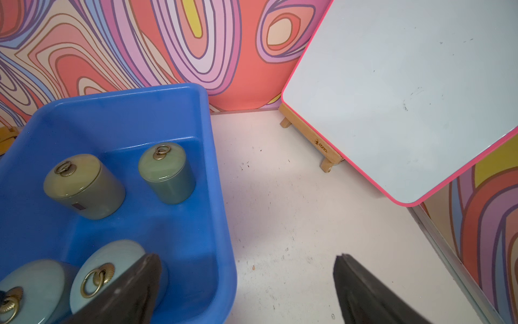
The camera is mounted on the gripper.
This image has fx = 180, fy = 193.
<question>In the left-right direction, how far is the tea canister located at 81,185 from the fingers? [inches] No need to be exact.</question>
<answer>left 11 in</answer>
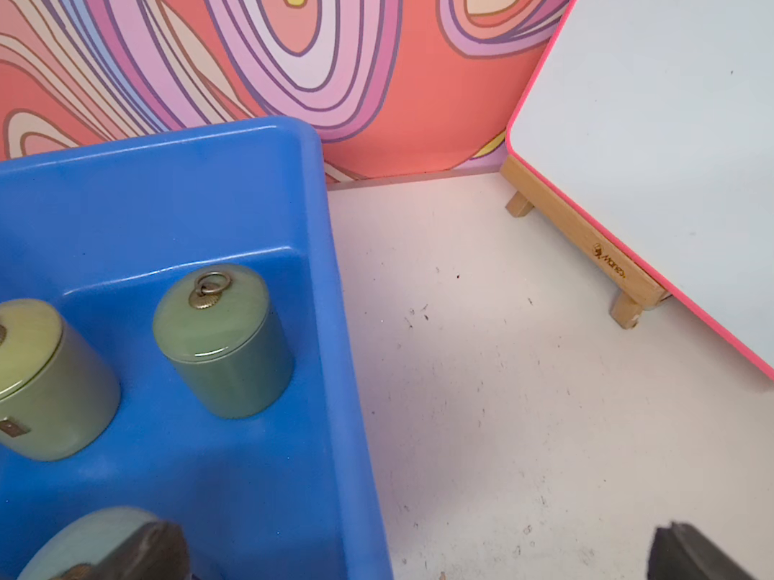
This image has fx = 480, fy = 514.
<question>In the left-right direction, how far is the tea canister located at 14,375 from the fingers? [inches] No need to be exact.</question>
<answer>left 11 in</answer>
